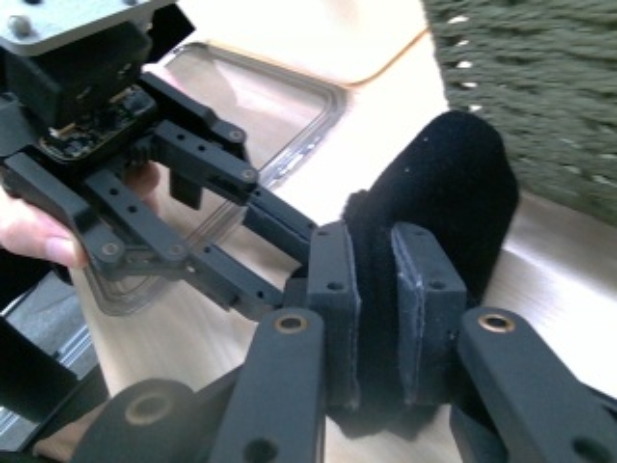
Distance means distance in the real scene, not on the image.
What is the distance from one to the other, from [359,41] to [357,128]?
5.3 cm

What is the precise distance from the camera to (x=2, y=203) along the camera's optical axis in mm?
174

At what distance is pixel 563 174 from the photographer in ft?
0.48

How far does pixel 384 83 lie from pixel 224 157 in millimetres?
127

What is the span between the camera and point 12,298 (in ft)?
4.98

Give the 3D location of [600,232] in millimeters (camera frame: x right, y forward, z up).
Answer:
(108, 148, 0)

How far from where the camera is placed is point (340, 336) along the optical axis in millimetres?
75

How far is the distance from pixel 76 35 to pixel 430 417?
0.568 ft

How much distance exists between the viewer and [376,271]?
0.310ft

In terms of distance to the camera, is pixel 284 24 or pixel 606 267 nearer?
pixel 606 267

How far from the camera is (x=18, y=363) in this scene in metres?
0.46

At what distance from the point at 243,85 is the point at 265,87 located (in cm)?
2.7

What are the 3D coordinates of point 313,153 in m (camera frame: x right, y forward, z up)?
(0.003, 0.255, 0.047)

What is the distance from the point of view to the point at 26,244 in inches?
6.50

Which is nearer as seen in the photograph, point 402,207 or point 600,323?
point 402,207

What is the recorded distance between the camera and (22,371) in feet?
1.50

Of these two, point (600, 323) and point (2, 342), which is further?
point (2, 342)

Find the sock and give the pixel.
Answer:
(444,193)
